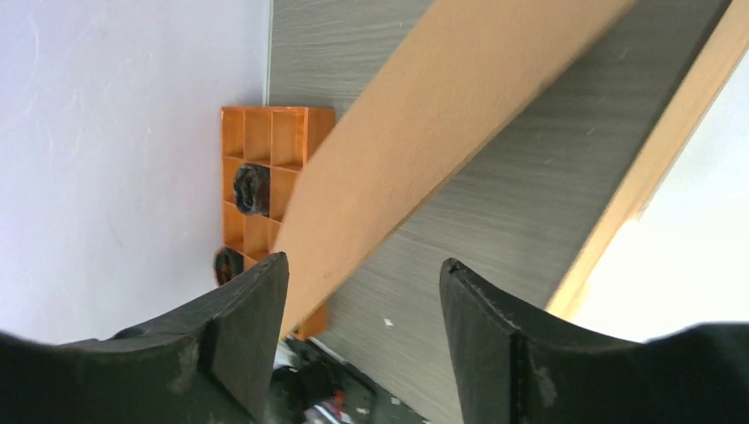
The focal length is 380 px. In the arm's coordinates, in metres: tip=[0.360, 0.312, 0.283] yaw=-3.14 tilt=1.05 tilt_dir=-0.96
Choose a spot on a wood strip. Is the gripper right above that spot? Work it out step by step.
Wood strip: pixel (724, 49)
Spot straight below the gripper: (573, 220)
Error right in the image ≈ 0.092 m
Error up in the image ≈ 0.120 m
Image right, in the arm's axes = (cos(yaw), sin(yaw)) = (cos(-3.14), sin(-3.14)) = (-1.000, -0.002)
Image up, in the arm's axes = (-sin(yaw), cos(yaw)) = (0.002, -1.000)
Move = error right × image right + error up × image up = 0.092 × (-1.000, -0.002) + 0.120 × (0.002, -1.000) = (-0.092, -0.120) m
New position = tip + move = (0.360, 0.312) + (-0.092, -0.120) = (0.268, 0.192) m
Length of the move = √((-0.092)² + (-0.120)²) = 0.151 m
Lined up (within 0.02 m)? 0.151 ≥ 0.02, so no
